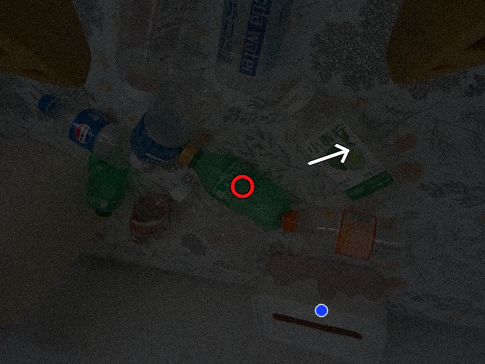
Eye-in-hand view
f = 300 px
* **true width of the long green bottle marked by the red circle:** 6.3cm.
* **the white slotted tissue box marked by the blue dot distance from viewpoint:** 40.8cm.
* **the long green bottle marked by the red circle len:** 15.6cm.
